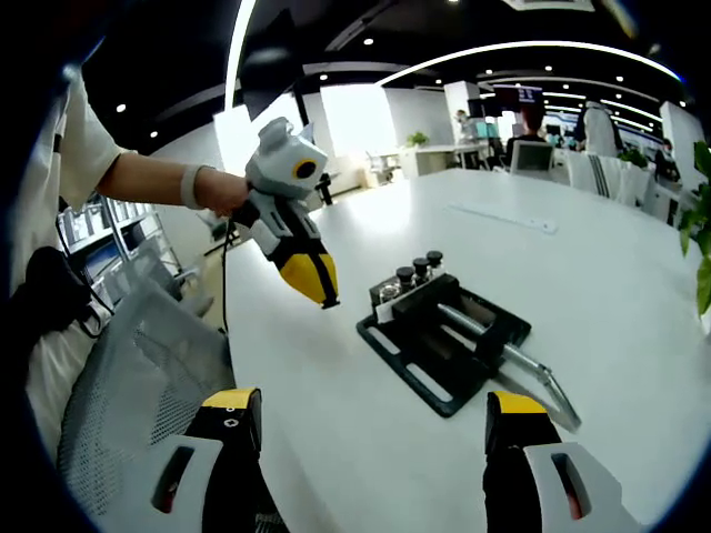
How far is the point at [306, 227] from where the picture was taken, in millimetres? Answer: 251 millimetres or so.
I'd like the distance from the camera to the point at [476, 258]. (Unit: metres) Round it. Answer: The camera is 0.35 metres from the point at [476, 258].
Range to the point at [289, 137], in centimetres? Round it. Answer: It's about 20 centimetres away.
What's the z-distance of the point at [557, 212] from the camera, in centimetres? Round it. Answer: Roughly 46 centimetres.
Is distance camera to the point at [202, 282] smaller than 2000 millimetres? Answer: yes
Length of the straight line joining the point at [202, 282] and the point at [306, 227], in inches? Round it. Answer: approx 60 inches
